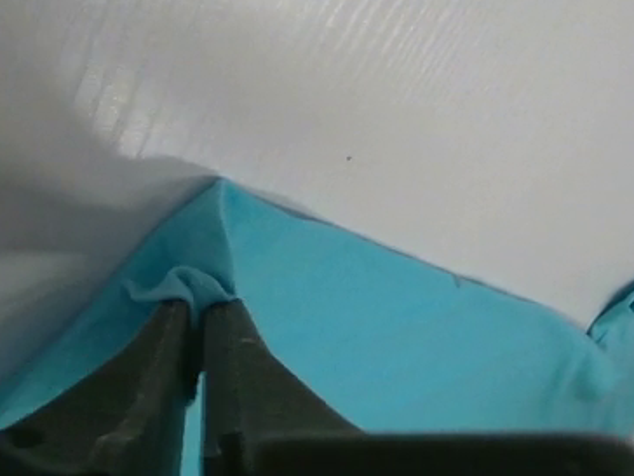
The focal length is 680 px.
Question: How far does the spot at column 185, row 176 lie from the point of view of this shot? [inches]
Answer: Around 5.9 in

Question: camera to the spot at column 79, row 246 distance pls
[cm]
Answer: Around 14.4 cm

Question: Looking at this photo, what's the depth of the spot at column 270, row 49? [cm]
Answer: Around 14.5 cm

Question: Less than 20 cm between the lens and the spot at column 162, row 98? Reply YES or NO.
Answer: YES

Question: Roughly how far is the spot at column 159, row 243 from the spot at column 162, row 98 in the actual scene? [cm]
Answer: Around 3.5 cm

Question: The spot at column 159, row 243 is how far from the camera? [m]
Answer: Around 0.154 m

